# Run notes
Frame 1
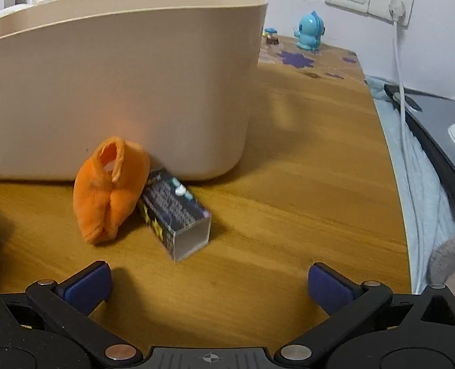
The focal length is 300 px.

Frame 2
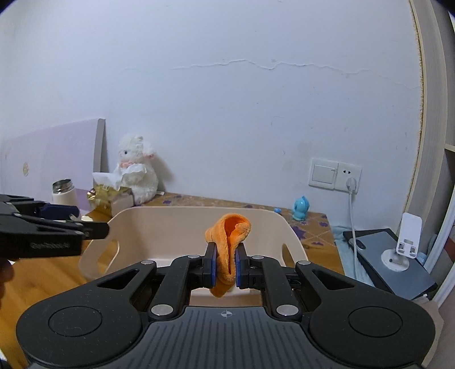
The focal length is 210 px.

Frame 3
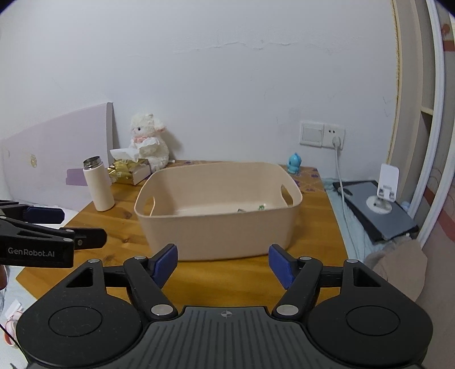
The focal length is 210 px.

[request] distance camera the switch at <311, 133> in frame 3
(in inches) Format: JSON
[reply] {"answer_in": 27.8}
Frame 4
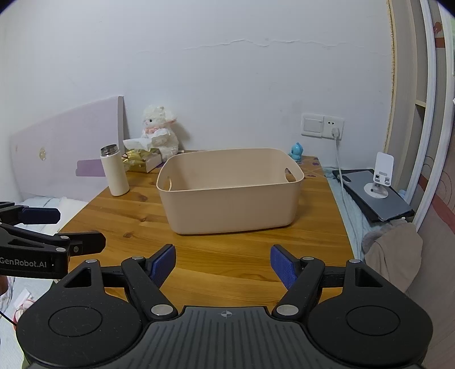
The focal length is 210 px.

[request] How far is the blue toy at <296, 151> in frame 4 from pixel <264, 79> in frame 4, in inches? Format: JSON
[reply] {"answer_in": 11.7}
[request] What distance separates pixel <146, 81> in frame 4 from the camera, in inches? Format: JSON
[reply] {"answer_in": 30.0}
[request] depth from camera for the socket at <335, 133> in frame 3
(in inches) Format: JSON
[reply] {"answer_in": 26.9}
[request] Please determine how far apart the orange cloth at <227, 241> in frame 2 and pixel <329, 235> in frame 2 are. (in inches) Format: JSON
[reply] {"answer_in": 18.9}
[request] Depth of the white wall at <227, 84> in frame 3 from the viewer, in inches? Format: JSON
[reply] {"answer_in": 26.5}
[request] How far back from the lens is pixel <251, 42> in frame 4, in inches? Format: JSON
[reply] {"answer_in": 24.5}
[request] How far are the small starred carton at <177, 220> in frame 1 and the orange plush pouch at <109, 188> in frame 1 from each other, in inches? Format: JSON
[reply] {"answer_in": 1.6}
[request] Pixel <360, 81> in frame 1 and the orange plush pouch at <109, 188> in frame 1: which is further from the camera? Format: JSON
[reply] {"answer": "pixel <360, 81> in frame 1"}
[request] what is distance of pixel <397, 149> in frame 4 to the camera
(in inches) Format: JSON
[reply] {"answer_in": 26.9}
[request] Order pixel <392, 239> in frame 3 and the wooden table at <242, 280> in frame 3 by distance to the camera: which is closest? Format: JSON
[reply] {"answer": "wooden table at <242, 280> in frame 3"}
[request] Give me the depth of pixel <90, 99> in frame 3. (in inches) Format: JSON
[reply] {"answer_in": 30.1}
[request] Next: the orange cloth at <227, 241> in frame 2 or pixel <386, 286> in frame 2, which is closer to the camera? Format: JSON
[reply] {"answer": "orange cloth at <227, 241> in frame 2"}
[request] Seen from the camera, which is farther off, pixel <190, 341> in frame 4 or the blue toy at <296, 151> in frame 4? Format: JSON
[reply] {"answer": "blue toy at <296, 151> in frame 4"}
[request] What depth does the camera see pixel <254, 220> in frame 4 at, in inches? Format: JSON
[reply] {"answer_in": 16.6}
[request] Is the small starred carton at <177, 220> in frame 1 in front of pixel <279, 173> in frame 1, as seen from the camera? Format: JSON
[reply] {"answer": true}
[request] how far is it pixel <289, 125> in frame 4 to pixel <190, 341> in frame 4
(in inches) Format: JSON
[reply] {"answer_in": 32.9}
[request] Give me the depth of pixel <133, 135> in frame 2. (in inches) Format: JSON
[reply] {"answer_in": 24.7}
